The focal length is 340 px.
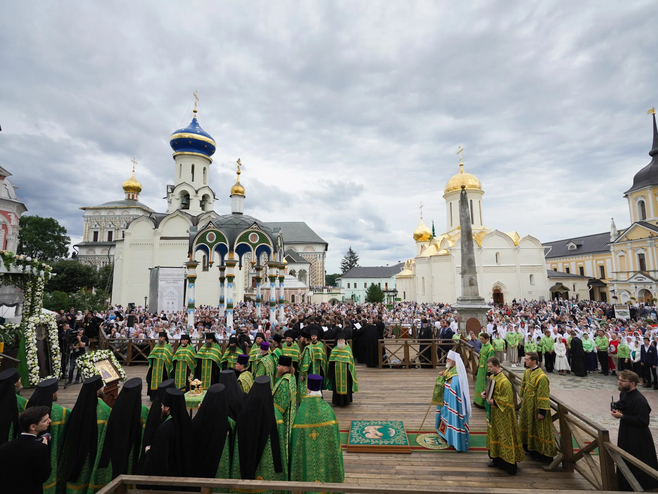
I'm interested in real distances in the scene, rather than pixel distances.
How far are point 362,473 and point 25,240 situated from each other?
55416 mm

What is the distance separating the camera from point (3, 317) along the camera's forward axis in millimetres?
10598

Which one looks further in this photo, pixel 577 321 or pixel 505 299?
pixel 505 299

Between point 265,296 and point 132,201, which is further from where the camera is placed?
point 132,201

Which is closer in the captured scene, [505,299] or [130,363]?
[130,363]

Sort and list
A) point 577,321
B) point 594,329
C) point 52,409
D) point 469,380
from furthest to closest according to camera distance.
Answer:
point 577,321, point 594,329, point 469,380, point 52,409

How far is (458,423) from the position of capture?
5.14 metres

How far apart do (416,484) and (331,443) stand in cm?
156

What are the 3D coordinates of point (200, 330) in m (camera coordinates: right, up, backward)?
(-4.71, -3.05, -12.63)

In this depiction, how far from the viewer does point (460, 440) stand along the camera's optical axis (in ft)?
16.7

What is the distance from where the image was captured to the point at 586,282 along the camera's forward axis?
4487 centimetres

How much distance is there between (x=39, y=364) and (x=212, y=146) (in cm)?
2613

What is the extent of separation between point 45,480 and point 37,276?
9.32 metres

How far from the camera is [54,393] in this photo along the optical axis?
374 centimetres

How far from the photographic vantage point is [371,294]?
53.3 meters

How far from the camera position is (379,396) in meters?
7.82

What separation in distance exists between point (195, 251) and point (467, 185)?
3173 cm

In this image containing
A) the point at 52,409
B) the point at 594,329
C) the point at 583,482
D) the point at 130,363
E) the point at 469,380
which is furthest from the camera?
the point at 594,329

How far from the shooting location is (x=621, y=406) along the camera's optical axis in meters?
3.92

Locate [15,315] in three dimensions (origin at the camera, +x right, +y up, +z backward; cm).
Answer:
(-1015, -222, -1120)

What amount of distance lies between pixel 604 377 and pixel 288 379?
12.8 metres

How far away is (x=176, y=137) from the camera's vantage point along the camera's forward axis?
30711mm

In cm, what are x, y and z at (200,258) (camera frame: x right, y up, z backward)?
(-1054, -100, -2833)
